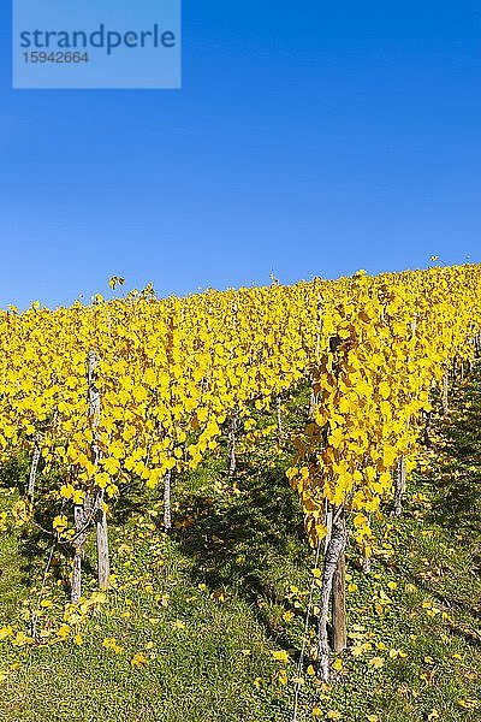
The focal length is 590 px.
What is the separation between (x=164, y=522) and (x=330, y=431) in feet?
15.2

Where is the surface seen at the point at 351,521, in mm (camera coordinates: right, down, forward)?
(1644, 2373, 8750)

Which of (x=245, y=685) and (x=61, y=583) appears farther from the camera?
(x=61, y=583)

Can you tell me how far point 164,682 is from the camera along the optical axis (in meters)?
5.95

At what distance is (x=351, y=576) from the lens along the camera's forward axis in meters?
7.69

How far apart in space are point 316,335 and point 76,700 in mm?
10579

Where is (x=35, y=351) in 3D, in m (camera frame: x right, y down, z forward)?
(-3.98, -0.18, 11.49)

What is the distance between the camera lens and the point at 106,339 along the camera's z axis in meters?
10.8

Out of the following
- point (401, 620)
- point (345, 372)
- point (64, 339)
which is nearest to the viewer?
point (345, 372)

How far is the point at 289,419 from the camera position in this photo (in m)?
14.4

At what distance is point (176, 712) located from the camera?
5.54 meters

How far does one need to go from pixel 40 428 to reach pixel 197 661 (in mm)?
7443

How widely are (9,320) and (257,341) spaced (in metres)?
5.94

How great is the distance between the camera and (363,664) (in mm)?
6211

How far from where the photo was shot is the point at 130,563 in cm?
830

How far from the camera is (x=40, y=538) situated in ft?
30.2

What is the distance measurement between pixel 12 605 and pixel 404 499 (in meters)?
6.16

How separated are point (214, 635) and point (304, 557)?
1889 mm

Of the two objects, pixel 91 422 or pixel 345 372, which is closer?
pixel 345 372

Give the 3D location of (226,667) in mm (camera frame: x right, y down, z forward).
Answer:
(-143, 3158, 6109)

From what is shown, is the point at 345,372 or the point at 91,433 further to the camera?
the point at 91,433

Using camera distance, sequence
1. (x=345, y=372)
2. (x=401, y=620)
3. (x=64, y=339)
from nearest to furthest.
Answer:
1. (x=345, y=372)
2. (x=401, y=620)
3. (x=64, y=339)

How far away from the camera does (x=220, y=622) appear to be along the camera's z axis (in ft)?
22.3
